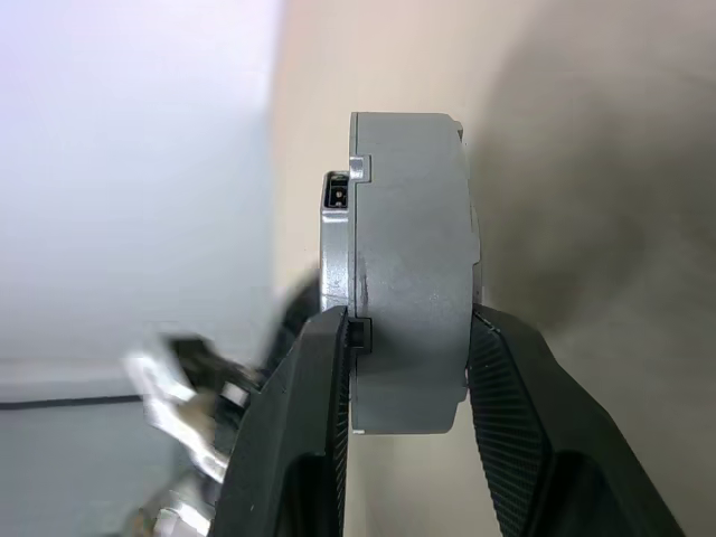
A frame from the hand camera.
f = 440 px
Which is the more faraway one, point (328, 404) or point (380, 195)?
Point (380, 195)

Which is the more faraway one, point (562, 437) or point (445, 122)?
Point (445, 122)

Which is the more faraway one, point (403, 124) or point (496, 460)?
Point (403, 124)

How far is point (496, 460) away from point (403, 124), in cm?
8 centimeters

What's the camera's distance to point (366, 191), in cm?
10 centimeters

